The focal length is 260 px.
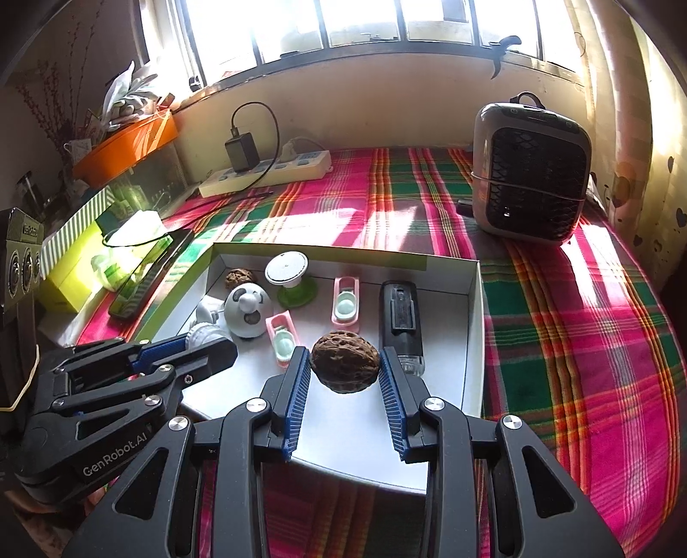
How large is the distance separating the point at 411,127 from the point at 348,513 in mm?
542

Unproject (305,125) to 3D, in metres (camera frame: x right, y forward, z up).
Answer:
(-0.072, 0.447, 0.319)

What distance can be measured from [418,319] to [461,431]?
0.10 meters

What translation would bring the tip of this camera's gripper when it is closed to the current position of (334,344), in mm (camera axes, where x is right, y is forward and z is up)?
(-4, -21, 13)

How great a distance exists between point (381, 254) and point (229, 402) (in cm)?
15.1

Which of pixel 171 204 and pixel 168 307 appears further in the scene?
pixel 171 204

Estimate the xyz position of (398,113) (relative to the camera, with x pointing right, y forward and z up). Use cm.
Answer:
(10.6, 40.4, 32.2)

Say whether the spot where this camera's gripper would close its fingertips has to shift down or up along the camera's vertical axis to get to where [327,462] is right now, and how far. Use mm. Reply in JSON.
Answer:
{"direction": "down", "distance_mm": 62}

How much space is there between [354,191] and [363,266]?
18.1 centimetres

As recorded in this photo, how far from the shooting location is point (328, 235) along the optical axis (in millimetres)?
273

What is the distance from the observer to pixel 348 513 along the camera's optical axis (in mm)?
104

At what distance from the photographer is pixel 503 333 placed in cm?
16.2

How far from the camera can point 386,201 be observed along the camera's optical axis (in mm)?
304

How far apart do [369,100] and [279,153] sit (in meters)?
0.22

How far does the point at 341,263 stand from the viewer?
0.21 meters

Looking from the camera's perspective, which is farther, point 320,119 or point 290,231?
point 320,119

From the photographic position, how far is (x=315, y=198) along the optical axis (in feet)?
1.09

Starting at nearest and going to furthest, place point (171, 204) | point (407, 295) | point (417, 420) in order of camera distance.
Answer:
point (417, 420) < point (407, 295) < point (171, 204)

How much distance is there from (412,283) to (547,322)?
0.377 feet

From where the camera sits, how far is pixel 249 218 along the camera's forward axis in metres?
0.33

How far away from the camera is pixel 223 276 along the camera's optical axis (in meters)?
0.26

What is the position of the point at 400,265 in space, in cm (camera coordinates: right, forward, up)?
(4.3, 18.9, 1.7)

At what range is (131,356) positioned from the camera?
116 millimetres

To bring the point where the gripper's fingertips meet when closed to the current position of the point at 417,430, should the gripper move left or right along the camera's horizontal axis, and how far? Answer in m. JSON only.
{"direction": "right", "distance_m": 0.022}

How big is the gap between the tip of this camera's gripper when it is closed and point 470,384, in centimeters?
7.4

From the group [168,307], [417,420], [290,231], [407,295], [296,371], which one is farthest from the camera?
[290,231]
